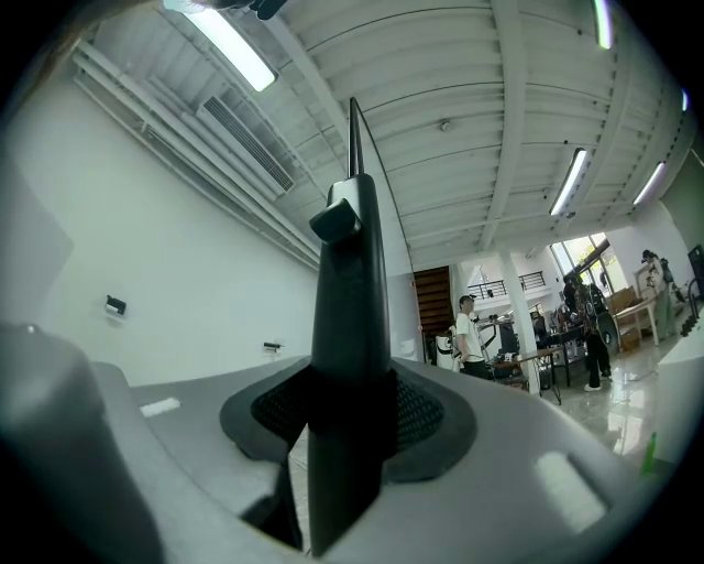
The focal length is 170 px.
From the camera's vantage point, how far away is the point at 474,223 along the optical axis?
80.85 inches

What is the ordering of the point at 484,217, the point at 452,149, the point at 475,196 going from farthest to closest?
the point at 484,217 > the point at 475,196 > the point at 452,149

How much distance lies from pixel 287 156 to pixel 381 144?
0.953m

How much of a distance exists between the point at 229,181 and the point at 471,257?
389.2cm

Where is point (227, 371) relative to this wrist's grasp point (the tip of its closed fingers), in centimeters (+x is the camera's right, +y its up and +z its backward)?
(-119.7, -87.8, -118.1)

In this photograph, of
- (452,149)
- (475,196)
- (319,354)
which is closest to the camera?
(319,354)

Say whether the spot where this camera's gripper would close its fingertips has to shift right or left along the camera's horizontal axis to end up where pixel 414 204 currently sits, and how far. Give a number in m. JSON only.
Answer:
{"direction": "right", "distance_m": 0.871}

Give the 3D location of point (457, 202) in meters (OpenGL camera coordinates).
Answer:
(1.471, 1.028, -1.912)

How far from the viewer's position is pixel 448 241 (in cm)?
272.8

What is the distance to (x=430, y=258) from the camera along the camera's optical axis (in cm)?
311.0

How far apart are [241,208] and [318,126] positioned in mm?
1307

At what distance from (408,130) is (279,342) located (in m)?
2.759

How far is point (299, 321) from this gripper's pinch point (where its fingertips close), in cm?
250.7

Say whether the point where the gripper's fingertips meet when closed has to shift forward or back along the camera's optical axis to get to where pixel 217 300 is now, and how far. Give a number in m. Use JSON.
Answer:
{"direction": "forward", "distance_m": 1.278}

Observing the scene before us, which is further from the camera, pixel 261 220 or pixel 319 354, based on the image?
pixel 261 220

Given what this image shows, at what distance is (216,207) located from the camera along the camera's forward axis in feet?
4.885

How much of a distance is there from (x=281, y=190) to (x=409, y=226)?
186.1cm

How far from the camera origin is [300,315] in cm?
246.0

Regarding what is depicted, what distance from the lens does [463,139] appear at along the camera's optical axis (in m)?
1.162

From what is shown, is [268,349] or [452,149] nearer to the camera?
[452,149]

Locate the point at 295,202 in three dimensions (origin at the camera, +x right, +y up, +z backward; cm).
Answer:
(-70.3, 98.5, -200.2)

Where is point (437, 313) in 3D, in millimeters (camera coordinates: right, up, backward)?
(2288, -932, -3958)

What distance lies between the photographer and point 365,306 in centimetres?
8.4

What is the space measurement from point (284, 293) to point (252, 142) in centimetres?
185.3

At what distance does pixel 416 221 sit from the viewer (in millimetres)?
2313

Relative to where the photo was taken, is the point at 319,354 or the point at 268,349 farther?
the point at 268,349

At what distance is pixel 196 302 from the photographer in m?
1.189
